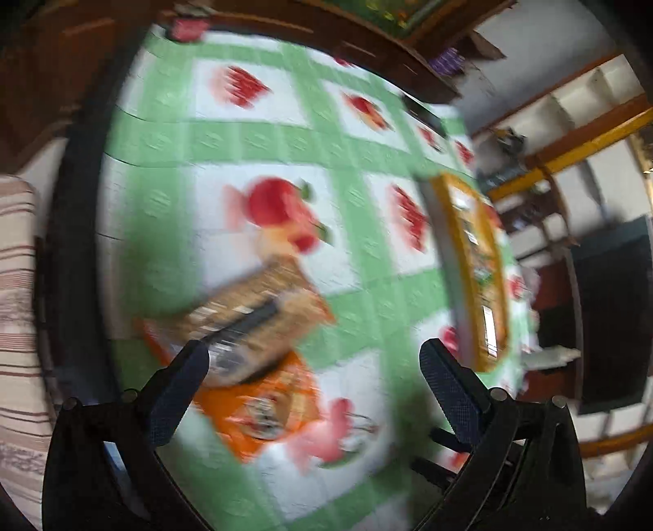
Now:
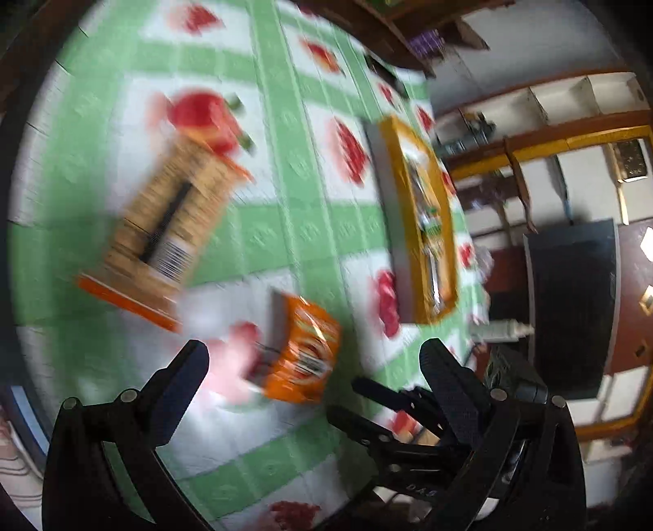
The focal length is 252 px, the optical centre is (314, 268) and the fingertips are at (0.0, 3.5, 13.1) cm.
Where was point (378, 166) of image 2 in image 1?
[435, 225]
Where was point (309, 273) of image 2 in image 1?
[387, 346]
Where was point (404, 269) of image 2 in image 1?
[464, 323]
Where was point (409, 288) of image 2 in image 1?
[469, 340]
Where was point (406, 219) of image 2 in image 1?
[463, 274]
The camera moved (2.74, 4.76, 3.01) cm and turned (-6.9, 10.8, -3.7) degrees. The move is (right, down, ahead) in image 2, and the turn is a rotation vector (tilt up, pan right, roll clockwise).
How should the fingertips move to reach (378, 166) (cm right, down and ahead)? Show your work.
Same point in image 1: (435, 225)
Lens distortion: too large to triangulate
Depth by eye ≈ 31.4 cm
Right of the camera ≈ 8.7 cm
Down from the camera ≈ -13.8 cm
Offset = (right, down, depth) − fingertips = (8.7, -13.8, 31.4) − (0.0, 3.5, 13.1) = (8.7, -17.3, 18.3) cm
If I closed now, would that point be between the fingertips? no
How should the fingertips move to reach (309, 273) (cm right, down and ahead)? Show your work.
Same point in image 1: (387, 346)
Lens distortion: too large to triangulate
Depth by eye ≈ 22.3 cm
Right of the camera = (x − centre x) × depth ÷ focal length = (309 − 314) × 22.3 ÷ 252 = -0.4 cm
Down from the camera = (y − centre y) × depth ÷ focal length = (273 − 268) × 22.3 ÷ 252 = 0.4 cm
Offset = (right, down, depth) − fingertips = (-0.4, 0.4, 22.3) − (0.0, 3.5, 13.1) = (-0.4, -3.1, 9.2) cm
If I closed now, would that point be between the fingertips? no
